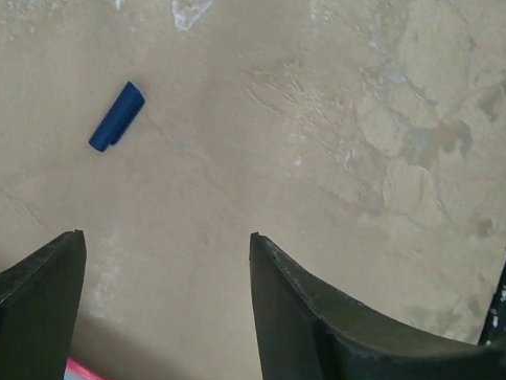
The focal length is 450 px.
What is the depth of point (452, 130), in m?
0.283
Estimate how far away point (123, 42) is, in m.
0.254
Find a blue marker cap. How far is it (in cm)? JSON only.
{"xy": [124, 109], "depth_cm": 25.1}
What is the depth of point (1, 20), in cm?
24.6
